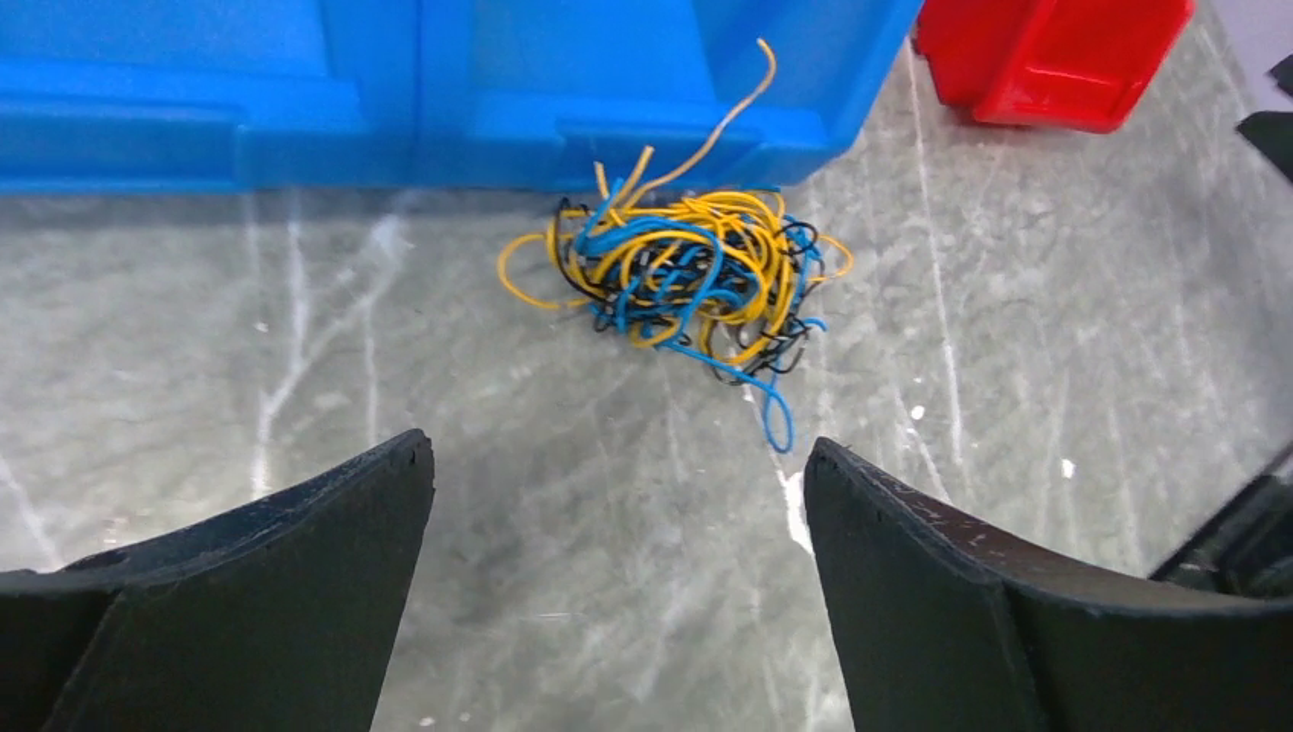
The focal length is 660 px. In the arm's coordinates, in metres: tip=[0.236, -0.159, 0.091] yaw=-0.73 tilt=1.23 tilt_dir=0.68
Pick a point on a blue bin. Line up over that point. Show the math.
Blue bin: pixel (173, 95)
Going straight down, the gripper lands at: (524, 487)
Offset right in the picture ≈ -0.103 m
Offset up in the picture ≈ 0.073 m
Picture right, in the arm's axes = (cos(yaw), sin(yaw)) = (cos(-0.73), sin(-0.73)) = (0.745, -0.667)
Picture up, in the arm's axes = (-sin(yaw), cos(yaw)) = (0.667, 0.745)
Move = offset right × picture right + offset up × picture up = -0.103 × (0.745, -0.667) + 0.073 × (0.667, 0.745) = (-0.028, 0.123) m
Goal = tip + move = (0.236, -0.159) + (-0.028, 0.123) = (0.208, -0.036) m
Length of the move = √((-0.028)² + 0.123²) = 0.126 m
Already lined up (within 0.02 m)? 0.126 ≥ 0.02, so no
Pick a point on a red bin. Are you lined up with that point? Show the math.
Red bin: pixel (1048, 72)
Going straight down, the gripper lands at: (524, 487)
Offset right in the picture ≈ 0.239 m
Offset up in the picture ≈ 0.218 m
Picture right, in the arm's axes = (cos(yaw), sin(yaw)) = (cos(-0.73), sin(-0.73)) = (0.745, -0.667)
Picture up, in the arm's axes = (-sin(yaw), cos(yaw)) = (0.667, 0.745)
Move = offset right × picture right + offset up × picture up = 0.239 × (0.745, -0.667) + 0.218 × (0.667, 0.745) = (0.323, 0.003) m
Goal = tip + move = (0.236, -0.159) + (0.323, 0.003) = (0.559, -0.156) m
Length of the move = √(0.323² + 0.003²) = 0.323 m
Lined up (within 0.02 m)? 0.323 ≥ 0.02, so no
